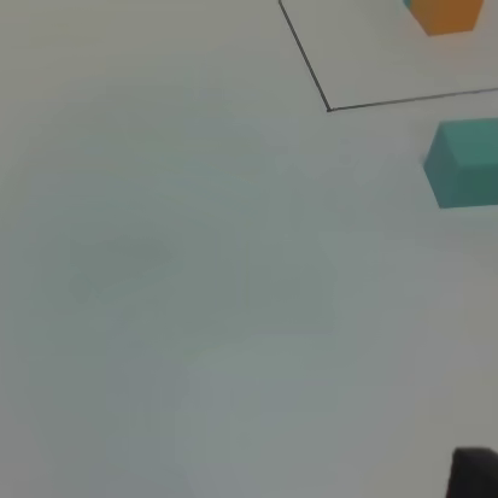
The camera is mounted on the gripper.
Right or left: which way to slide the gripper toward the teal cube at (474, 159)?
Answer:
right
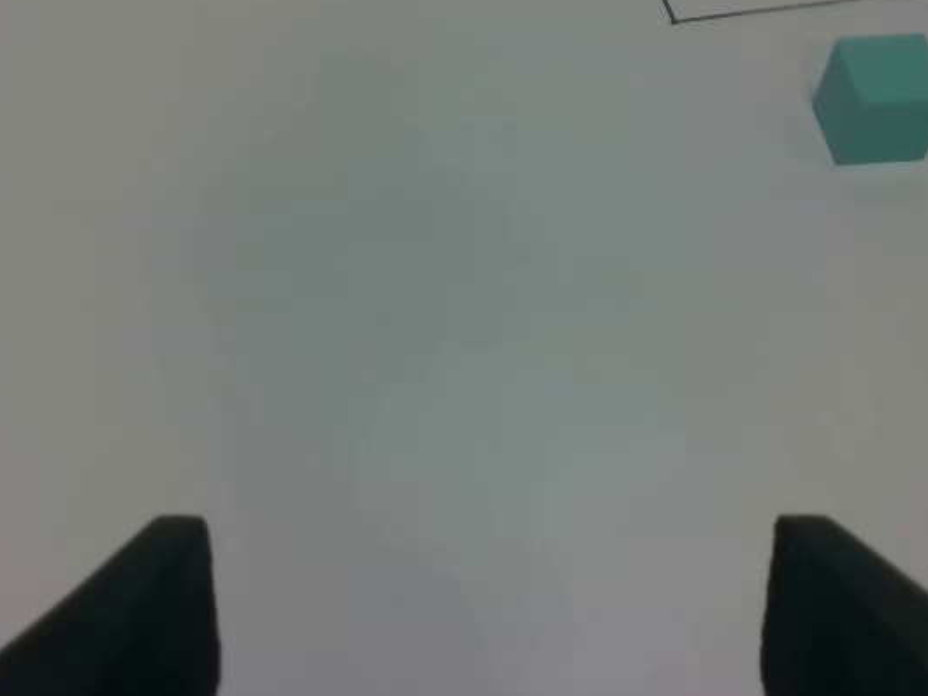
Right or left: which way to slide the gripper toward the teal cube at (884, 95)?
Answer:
right
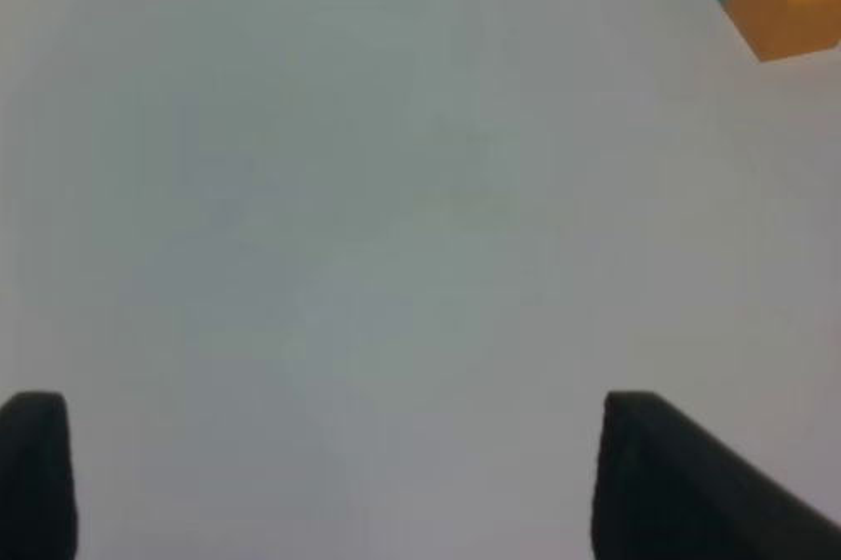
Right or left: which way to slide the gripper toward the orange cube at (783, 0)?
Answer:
right
